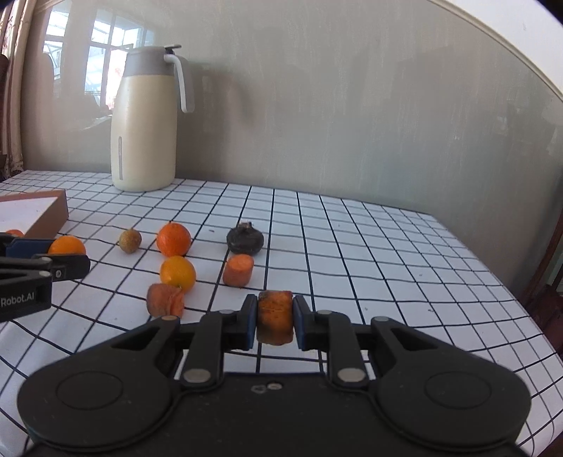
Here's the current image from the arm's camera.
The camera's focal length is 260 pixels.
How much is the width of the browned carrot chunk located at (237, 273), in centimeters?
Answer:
2.7 centimeters
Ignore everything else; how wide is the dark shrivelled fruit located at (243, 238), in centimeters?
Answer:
4.1 centimeters
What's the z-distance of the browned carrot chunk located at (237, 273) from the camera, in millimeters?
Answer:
248 millimeters
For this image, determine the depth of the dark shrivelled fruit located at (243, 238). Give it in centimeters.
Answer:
30.1 centimeters
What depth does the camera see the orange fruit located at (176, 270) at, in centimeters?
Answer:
22.1 centimeters
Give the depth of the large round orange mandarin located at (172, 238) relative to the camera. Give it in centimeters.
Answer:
27.2 centimeters
